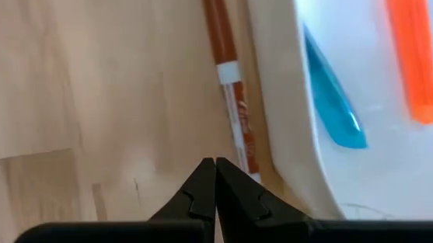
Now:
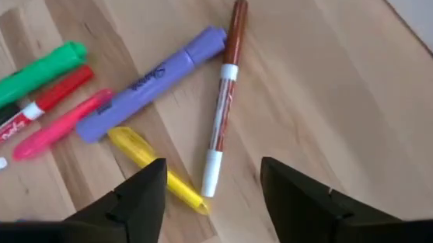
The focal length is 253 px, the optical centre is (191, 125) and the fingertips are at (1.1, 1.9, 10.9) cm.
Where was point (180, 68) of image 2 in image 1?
out of view
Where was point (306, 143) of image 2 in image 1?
[53, 57]
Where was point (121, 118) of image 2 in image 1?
out of view
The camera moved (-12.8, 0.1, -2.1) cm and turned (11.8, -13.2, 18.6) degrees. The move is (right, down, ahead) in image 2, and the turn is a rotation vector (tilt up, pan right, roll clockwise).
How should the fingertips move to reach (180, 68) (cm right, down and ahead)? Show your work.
Match in image 1: out of view, so can't triangulate
Depth by eye ~ 17.0 cm
Right of the camera = (x - centre x) * depth / focal length = (180 - 191) * 17.0 / 253 = -0.7 cm
Down from the camera = (y - centre y) * depth / focal length = (68 - 125) * 17.0 / 253 = -3.8 cm
Offset = (right, down, depth) - fingertips = (-0.7, -3.8, 17.0) - (1.1, 1.9, 10.9) = (-1.8, -5.7, 6.1) cm
Between the fingers? no
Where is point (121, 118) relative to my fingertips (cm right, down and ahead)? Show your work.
Match in image 1: out of view, so can't triangulate
Depth by eye ~ 17.6 cm
Right of the camera = (x - centre x) * depth / focal length = (121 - 191) * 17.6 / 253 = -4.9 cm
Down from the camera = (y - centre y) * depth / focal length = (118 - 125) * 17.6 / 253 = -0.5 cm
Offset = (right, down, depth) - fingertips = (-4.9, -0.5, 17.6) - (1.1, 1.9, 10.9) = (-6.0, -2.4, 6.7) cm
Between the fingers? no
